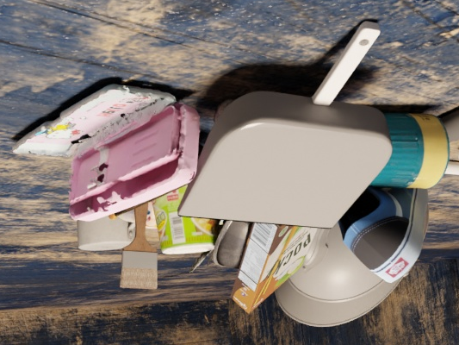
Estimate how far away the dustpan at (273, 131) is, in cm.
68.6
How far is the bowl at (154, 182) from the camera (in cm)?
83.5
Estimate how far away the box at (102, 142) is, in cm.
73.1
